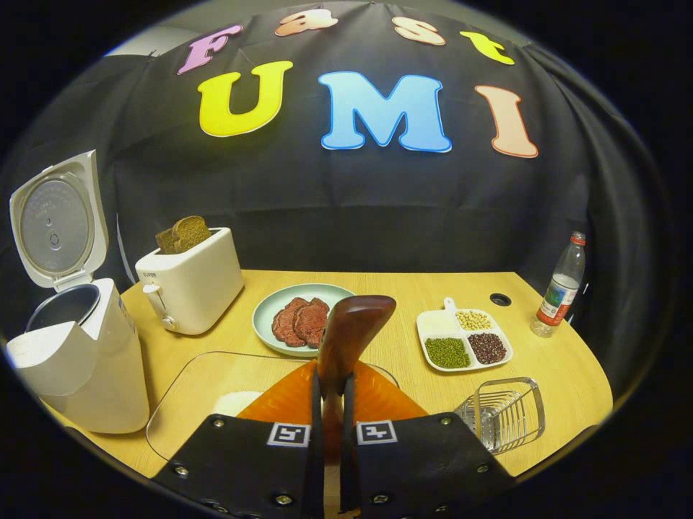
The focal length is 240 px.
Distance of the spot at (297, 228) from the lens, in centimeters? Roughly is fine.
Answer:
64
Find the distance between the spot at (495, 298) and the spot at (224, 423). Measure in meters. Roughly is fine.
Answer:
0.60
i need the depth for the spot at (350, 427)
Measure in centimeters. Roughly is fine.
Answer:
7
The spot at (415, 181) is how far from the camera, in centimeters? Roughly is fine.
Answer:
58
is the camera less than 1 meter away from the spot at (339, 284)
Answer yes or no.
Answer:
Yes
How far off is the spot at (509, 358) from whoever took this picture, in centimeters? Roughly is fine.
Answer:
28
